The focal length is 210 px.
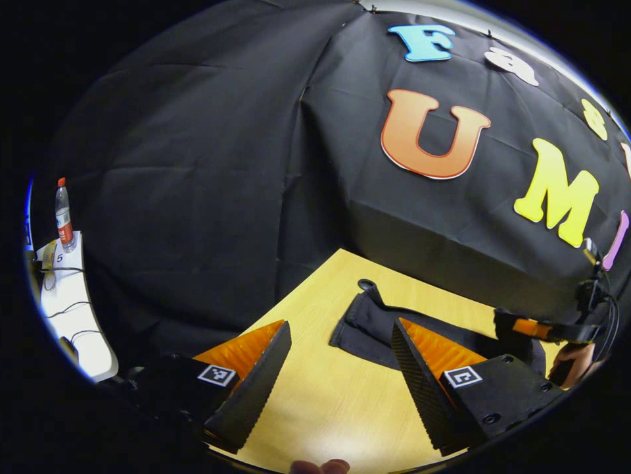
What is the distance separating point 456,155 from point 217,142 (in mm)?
661

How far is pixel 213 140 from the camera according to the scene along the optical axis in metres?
0.480

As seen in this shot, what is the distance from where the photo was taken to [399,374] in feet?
0.877

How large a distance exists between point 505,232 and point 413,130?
43.2cm

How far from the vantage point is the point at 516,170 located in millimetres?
351

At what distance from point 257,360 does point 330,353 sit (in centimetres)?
27.0

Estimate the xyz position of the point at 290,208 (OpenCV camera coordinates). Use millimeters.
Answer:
(-88, -114, 733)

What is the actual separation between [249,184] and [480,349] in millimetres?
817

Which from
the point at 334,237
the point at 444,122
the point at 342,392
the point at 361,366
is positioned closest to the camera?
the point at 342,392

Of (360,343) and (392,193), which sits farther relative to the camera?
(392,193)

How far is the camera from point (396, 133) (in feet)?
1.672

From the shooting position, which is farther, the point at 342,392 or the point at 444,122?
the point at 444,122

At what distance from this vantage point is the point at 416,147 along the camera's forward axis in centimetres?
49.3

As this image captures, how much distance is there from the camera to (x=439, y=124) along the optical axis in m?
0.438

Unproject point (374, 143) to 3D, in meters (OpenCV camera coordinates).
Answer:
(0.166, -0.316, 0.549)

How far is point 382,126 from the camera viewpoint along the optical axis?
0.525 meters

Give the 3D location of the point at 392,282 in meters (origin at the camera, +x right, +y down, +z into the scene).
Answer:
(0.221, 0.151, 0.566)

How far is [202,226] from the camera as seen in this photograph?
0.587 m

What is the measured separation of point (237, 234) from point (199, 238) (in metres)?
0.132

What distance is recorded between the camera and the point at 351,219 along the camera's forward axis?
66.1 centimetres

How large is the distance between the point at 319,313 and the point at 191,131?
0.606m

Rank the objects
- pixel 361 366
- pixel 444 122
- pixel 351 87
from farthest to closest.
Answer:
pixel 351 87 > pixel 444 122 > pixel 361 366

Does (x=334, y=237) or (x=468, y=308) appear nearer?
(x=468, y=308)
